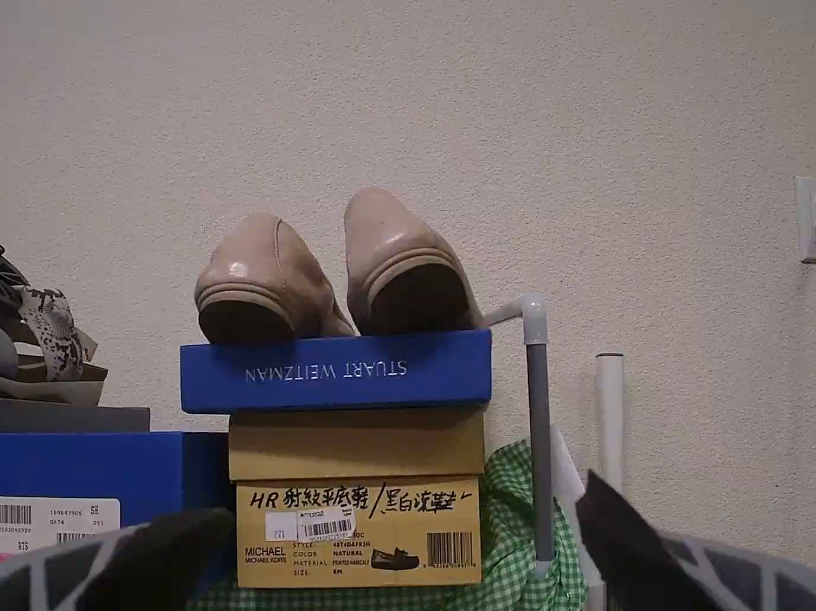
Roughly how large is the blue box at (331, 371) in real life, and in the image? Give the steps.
Real size: about 16.5 cm
Opposite edges: (181, 377), (490, 366)
Size in the image = sqrt((490 - 181)^2 + (377 - 366)^2) = 309 px
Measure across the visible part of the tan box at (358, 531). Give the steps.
Real size: about 6.2 cm
Opposite edges: (357, 477), (360, 586)
Size in the image = sqrt((360 - 357)^2 + (586 - 477)^2) = 109 px
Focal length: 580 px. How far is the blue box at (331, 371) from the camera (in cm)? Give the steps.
Depth = focal length * real size / size in the image = 580 * 16.5 / 309 = 31.0 cm
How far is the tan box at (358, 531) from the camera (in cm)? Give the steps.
Depth = focal length * real size / size in the image = 580 * 6.2 / 109 = 33.0 cm
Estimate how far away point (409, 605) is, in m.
0.344
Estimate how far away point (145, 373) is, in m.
0.659
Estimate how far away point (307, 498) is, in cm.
32.6
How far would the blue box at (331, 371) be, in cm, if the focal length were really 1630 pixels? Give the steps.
Depth = focal length * real size / size in the image = 1630 * 16.5 / 309 = 87.0 cm
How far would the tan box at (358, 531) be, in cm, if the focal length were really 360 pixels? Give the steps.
Depth = focal length * real size / size in the image = 360 * 6.2 / 109 = 20.5 cm
